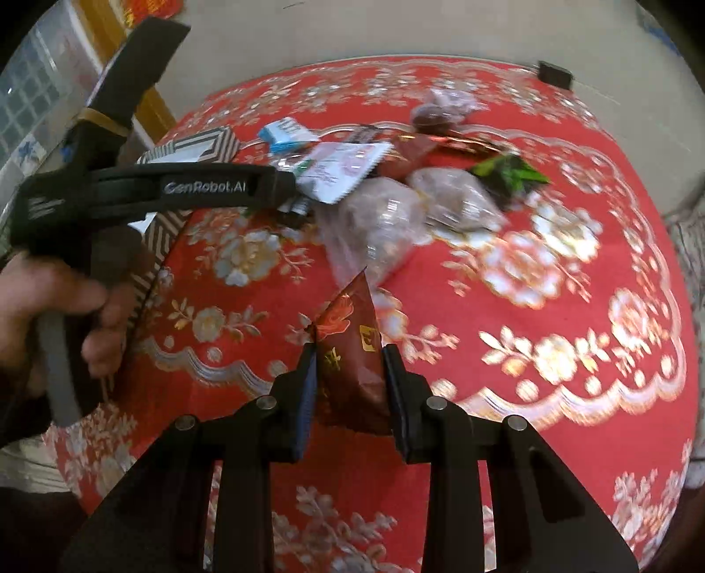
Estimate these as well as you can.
larger camera distance point x=530, y=203 or point x=362, y=447 ... point x=530, y=203
Euclidean distance point x=136, y=299 to point x=212, y=319 (metres) ... 0.10
point x=420, y=507 z-depth (metres) ... 0.10
point x=407, y=232 depth from viewpoint (metres) ... 0.15
